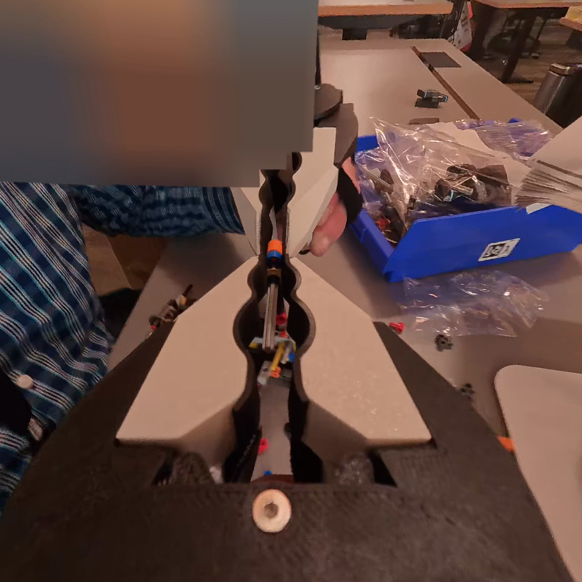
Given 3 metres, is the point at column 435, row 7 nearer the camera than that? Answer yes or no.
yes
Given 2.4 metres, is the point at column 465, row 41 nearer the camera than that? Answer yes or no.
no
Given 2 metres, is the point at column 502, row 34 nearer the camera than that? Answer yes or no.
no
Given 0.05 metres, is the point at column 220, row 399 nearer the camera than that? Answer yes or no.
no
Given 0.1 metres, is the point at column 47, row 263 nearer the camera than that? Answer yes or no.
no
